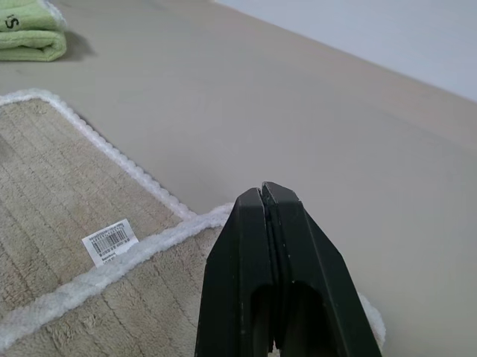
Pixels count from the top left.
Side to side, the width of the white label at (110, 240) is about 3 centimeters.
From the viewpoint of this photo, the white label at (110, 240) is 17 centimeters away.
